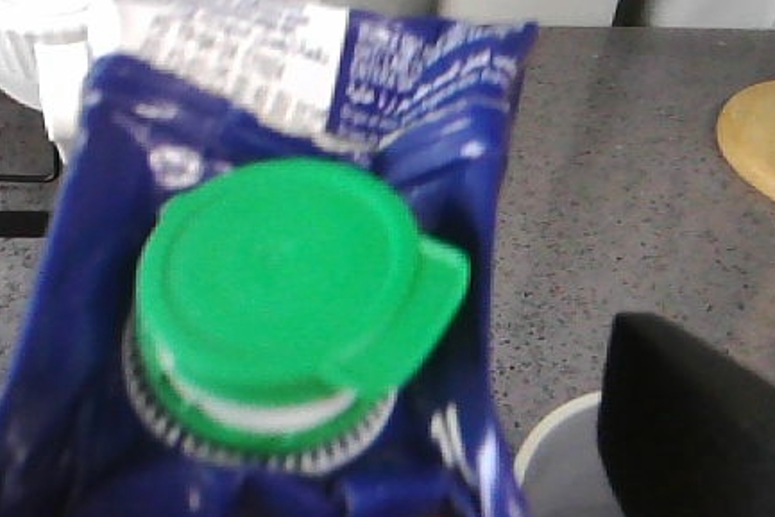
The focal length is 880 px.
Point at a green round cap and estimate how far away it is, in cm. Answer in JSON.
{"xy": [298, 296], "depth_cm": 9.2}
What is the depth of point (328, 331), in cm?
8.9
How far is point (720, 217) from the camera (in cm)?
41.4
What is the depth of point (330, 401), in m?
0.086
